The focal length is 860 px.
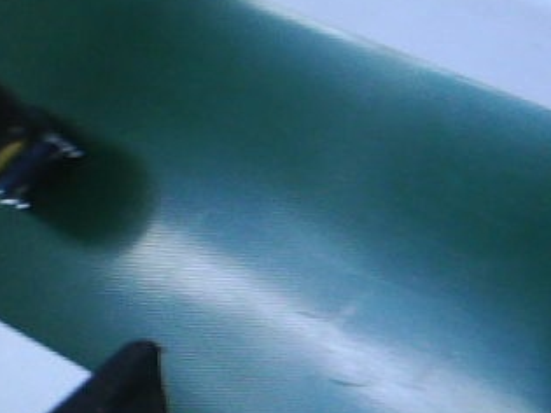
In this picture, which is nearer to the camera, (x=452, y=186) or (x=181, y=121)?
(x=452, y=186)

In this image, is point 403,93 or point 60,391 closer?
point 403,93

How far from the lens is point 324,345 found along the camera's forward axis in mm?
278

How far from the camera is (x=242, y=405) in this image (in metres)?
0.279

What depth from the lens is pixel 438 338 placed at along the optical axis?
0.269m

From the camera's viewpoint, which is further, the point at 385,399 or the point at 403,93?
the point at 403,93

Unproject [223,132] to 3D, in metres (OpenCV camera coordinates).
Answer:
(-0.018, -0.026, 0.308)

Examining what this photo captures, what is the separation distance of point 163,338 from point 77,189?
64 mm

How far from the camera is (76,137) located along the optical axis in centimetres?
32.2

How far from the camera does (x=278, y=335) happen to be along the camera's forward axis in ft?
0.927

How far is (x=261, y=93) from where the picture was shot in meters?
0.308

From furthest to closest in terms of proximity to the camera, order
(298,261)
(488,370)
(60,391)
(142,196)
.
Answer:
(60,391) → (142,196) → (298,261) → (488,370)

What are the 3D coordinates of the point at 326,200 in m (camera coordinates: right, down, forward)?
(0.017, -0.002, 0.291)

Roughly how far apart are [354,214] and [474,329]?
0.180ft

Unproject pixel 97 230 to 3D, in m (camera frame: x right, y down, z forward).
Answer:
(-0.061, 0.008, 0.309)

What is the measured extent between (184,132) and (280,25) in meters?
0.052

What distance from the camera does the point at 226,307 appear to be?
0.290 m

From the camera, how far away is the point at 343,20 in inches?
15.18

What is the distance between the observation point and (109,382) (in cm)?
10.3

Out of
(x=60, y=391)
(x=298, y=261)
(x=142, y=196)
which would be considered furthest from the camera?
(x=60, y=391)

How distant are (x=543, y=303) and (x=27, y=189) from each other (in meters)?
0.175

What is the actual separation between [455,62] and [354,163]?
102mm
